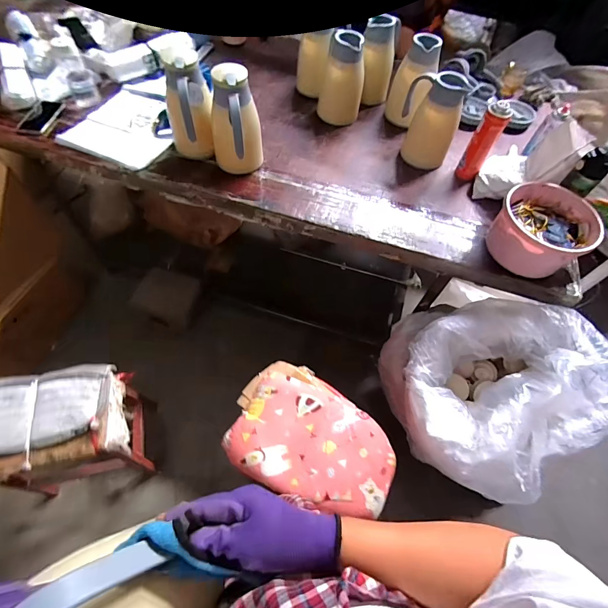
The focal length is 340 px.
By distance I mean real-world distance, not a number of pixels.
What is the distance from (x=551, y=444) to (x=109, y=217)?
1.987 metres

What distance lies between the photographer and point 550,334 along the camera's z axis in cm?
85.7

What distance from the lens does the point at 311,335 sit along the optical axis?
160.6cm

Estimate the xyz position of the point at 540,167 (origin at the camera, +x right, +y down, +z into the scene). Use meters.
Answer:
(0.654, -0.377, 0.945)

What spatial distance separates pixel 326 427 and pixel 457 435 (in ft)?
1.017

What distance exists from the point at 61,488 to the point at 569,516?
1.880 m

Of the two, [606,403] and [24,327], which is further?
[24,327]

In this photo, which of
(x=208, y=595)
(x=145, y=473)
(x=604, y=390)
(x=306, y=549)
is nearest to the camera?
(x=306, y=549)

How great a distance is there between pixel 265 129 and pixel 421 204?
1.918 ft

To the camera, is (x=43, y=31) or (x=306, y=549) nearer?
(x=306, y=549)

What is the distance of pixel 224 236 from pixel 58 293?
0.743 metres

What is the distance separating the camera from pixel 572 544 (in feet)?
4.269

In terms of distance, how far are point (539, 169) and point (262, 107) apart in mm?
926

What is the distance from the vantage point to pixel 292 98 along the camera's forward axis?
50.88 inches

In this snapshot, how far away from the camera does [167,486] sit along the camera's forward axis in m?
1.236

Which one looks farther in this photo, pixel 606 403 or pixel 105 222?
pixel 105 222

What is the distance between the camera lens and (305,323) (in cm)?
160.6

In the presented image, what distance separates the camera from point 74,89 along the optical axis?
3.782ft

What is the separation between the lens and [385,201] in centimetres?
101.6

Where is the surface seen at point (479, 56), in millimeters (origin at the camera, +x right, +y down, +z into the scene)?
(743, -1046, 1445)

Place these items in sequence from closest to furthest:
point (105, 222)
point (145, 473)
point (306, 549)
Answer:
point (306, 549), point (145, 473), point (105, 222)

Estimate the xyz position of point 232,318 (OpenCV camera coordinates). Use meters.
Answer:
(-0.318, 0.066, 1.519)

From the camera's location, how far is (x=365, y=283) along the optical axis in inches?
66.85
